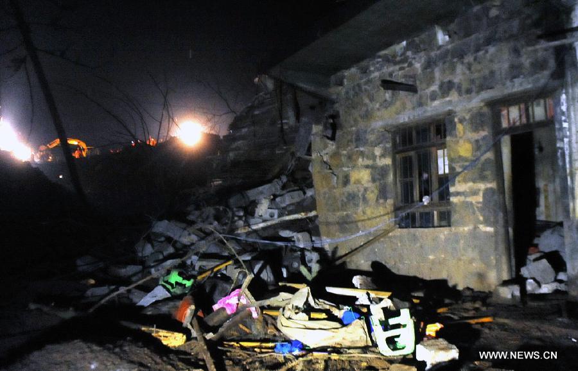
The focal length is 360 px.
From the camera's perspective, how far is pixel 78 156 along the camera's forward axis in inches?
1066

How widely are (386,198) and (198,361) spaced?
418 centimetres

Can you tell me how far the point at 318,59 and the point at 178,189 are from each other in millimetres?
12110

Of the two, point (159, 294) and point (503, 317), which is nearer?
point (503, 317)

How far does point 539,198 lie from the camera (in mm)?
7703

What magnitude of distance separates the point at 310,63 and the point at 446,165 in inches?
126

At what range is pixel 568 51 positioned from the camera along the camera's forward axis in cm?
448

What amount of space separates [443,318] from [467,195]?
1929mm

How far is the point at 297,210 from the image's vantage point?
859 centimetres

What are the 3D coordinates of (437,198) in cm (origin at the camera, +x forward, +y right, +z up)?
(602, 248, -22)

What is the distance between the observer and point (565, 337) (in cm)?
386

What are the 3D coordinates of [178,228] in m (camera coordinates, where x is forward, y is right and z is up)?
(8.72, -2.67, -1.03)

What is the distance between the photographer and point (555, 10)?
4566 millimetres

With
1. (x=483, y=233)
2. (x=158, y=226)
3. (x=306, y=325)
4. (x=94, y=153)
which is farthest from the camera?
(x=94, y=153)

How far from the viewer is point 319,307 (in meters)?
4.75

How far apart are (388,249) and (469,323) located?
2.27m

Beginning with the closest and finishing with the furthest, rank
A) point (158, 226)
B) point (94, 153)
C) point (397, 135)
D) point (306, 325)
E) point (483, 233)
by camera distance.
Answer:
point (306, 325) < point (483, 233) < point (397, 135) < point (158, 226) < point (94, 153)

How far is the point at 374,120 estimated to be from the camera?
684 cm

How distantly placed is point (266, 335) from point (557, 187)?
21.7 ft

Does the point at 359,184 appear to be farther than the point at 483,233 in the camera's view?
Yes

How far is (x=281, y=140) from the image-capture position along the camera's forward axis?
34.3ft

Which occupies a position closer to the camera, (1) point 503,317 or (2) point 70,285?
(1) point 503,317

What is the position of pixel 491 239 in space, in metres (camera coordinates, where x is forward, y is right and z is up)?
(5.26, 2.95, -0.78)
